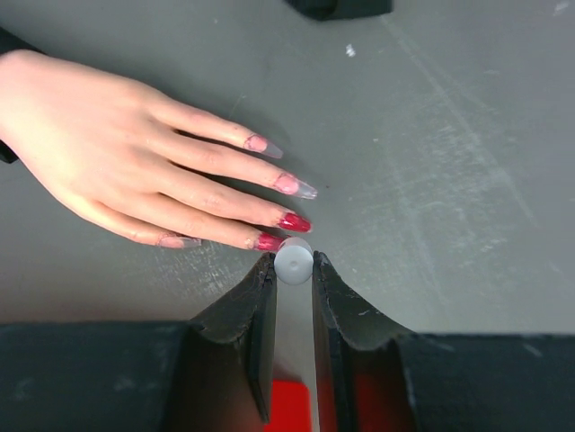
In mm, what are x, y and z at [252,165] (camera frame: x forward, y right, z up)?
(190, -21, 28)

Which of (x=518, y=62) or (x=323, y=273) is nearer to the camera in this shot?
(x=323, y=273)

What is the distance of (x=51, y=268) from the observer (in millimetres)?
235

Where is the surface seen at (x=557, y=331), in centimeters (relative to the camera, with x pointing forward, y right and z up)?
(22.1, 16.9, -7.3)

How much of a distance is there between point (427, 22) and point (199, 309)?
22.0 cm

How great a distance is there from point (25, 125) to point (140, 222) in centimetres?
7.4

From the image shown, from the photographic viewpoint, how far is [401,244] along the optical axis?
216 millimetres

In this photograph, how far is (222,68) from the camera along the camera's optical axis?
203 mm

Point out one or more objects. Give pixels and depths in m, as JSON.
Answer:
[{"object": "small round pale-grey cap", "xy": [294, 257], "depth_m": 0.129}]

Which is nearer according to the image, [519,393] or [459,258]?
[519,393]

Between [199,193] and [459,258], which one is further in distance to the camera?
[459,258]

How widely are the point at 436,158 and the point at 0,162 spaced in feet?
0.892

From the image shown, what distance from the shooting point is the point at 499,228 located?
0.211 meters

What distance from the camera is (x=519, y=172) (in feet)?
0.667

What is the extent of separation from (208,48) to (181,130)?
2.13 inches

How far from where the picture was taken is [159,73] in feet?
0.673

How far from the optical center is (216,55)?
7.92 inches

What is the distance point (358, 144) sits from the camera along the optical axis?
206mm
